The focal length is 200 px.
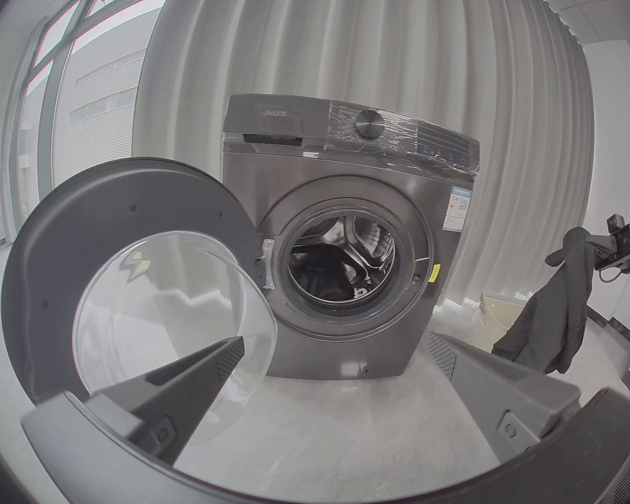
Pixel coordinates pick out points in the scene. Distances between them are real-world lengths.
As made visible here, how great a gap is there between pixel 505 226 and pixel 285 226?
1287mm

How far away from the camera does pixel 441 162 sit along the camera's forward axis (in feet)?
1.13

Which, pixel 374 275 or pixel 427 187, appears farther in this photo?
pixel 374 275

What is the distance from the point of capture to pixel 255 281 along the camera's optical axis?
40.3 centimetres

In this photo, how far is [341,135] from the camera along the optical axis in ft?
1.10

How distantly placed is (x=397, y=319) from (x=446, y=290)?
0.72m

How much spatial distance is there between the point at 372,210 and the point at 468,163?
26.0 centimetres

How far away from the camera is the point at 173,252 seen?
0.21 m

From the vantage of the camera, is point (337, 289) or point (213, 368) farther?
point (337, 289)

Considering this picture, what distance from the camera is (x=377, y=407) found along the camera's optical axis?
54.6 cm

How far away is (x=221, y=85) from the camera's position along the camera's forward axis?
1.914 ft

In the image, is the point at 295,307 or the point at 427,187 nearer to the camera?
the point at 427,187

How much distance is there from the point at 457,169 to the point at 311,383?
78.5 centimetres

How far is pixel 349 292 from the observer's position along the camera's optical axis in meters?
0.69

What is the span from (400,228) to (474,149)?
268mm

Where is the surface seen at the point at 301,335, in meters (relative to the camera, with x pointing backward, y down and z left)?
(-0.543, 0.240, 0.040)

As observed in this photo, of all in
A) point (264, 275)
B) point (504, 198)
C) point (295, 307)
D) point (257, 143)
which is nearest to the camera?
point (257, 143)

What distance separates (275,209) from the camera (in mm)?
408

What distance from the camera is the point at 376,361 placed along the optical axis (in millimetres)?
598

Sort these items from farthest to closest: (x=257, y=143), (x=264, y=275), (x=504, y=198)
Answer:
(x=504, y=198) > (x=264, y=275) > (x=257, y=143)

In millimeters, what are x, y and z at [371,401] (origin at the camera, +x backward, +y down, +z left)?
(-567, 519, -182)

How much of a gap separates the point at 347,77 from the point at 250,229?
82.3 cm

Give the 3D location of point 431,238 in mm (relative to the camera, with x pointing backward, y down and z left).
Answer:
(-428, -30, -282)
